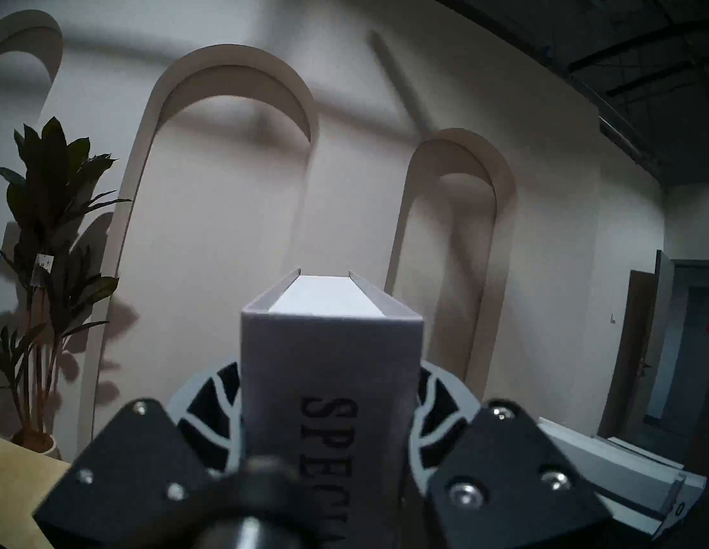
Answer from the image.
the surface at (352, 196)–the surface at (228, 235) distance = 65 cm
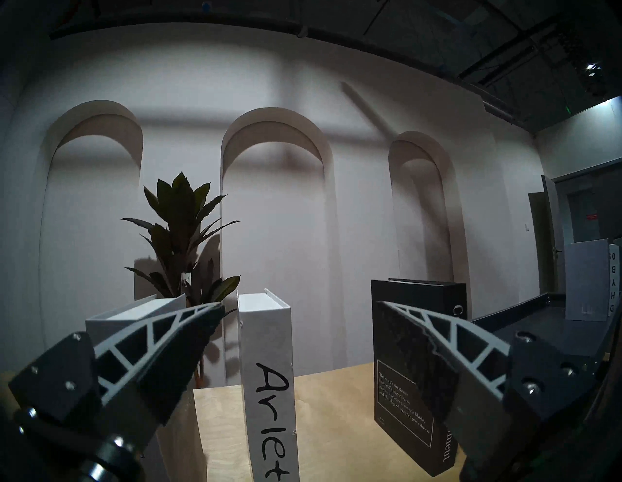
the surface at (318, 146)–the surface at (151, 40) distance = 156 cm
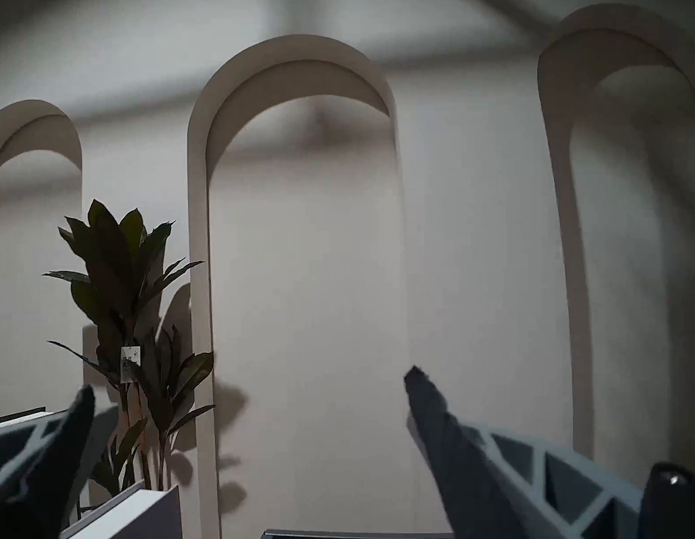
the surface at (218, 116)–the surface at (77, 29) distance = 81 cm
